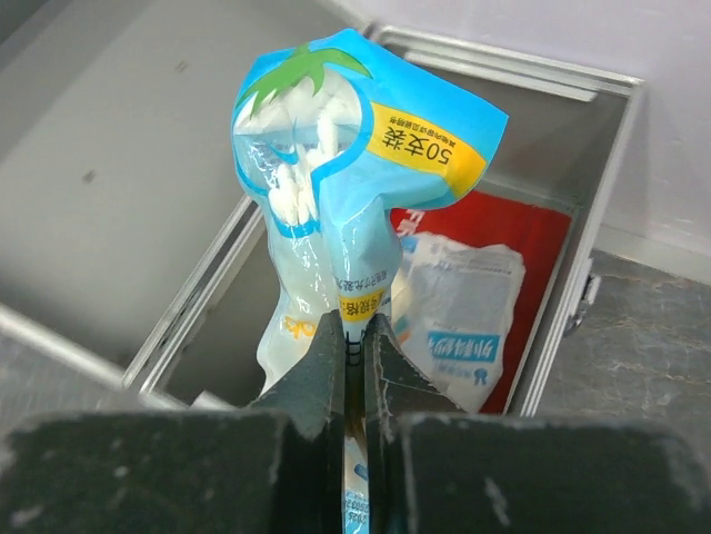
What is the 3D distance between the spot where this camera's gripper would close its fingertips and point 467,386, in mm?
143

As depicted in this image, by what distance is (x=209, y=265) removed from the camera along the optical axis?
9.39 inches

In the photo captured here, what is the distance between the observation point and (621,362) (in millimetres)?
299

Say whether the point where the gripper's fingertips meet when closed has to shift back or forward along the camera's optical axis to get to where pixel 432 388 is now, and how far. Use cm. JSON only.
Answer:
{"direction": "back", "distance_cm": 6.1}

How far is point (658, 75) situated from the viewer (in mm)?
245

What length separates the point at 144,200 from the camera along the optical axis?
26.5 centimetres

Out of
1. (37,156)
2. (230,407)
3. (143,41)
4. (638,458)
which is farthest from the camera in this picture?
(143,41)

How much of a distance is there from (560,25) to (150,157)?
23.3cm

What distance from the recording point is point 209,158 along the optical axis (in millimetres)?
283

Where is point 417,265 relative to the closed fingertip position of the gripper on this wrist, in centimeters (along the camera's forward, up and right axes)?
(15.9, 1.8, 3.9)

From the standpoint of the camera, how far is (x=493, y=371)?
0.270 m

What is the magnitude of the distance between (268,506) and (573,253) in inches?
8.91

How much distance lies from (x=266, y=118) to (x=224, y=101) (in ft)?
0.594

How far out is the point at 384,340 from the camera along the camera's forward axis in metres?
0.116

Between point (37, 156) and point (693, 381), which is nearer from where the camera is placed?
point (37, 156)

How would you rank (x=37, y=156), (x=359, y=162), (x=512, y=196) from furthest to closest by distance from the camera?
(x=512, y=196) > (x=37, y=156) > (x=359, y=162)

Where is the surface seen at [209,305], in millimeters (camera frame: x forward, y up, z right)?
(235, -19, -71)

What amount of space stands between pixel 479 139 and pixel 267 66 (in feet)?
0.215

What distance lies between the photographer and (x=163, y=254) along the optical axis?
0.858 ft

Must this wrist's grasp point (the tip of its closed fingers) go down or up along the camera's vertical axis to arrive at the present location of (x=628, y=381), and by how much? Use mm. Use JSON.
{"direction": "down", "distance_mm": 54}

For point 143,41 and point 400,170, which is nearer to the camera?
point 400,170

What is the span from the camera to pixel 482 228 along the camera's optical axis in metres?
0.340

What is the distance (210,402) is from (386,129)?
0.156 meters

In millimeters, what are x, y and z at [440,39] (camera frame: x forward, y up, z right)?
(287, 137, 51)

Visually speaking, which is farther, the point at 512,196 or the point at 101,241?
the point at 512,196

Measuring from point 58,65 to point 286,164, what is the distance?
20.4cm

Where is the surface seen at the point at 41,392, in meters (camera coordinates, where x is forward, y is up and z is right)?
(0.358, -0.093, -0.233)
